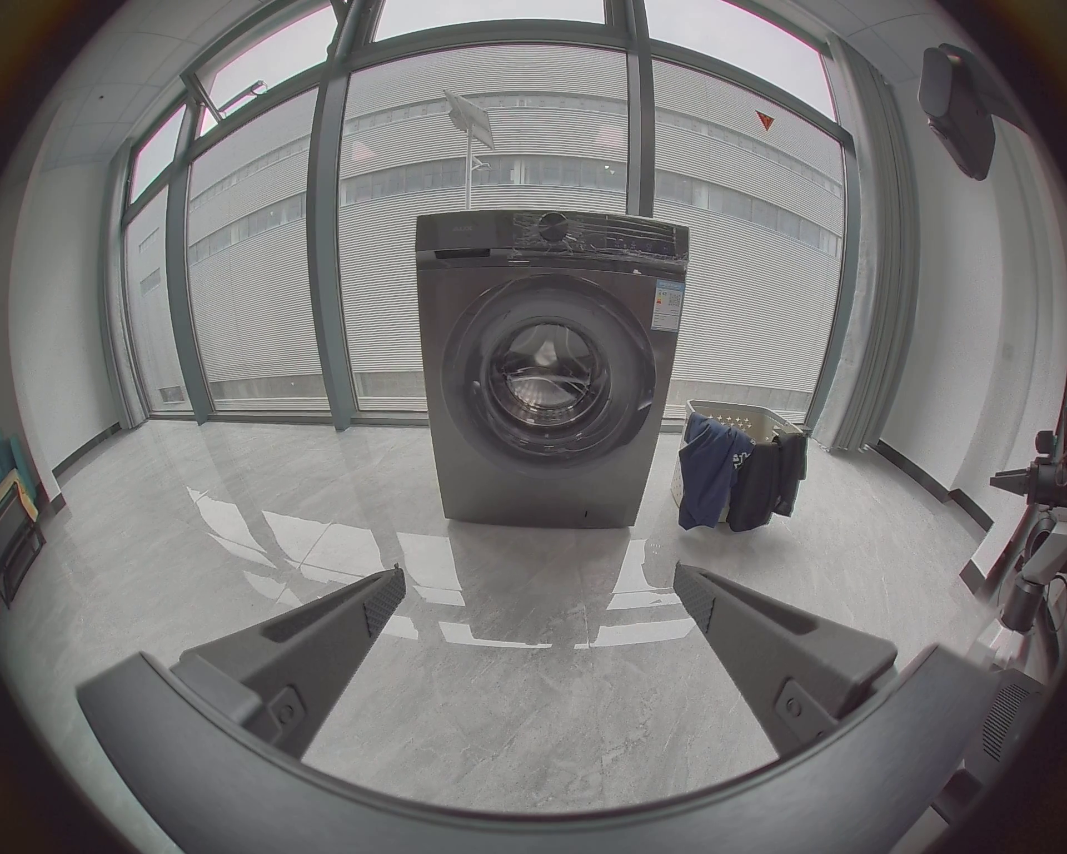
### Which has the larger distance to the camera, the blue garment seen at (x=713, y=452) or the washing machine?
The blue garment is farther.

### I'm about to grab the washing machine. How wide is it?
I'd say 58.5 cm.

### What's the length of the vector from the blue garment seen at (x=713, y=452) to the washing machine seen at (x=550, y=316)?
About 56.5 cm apart.

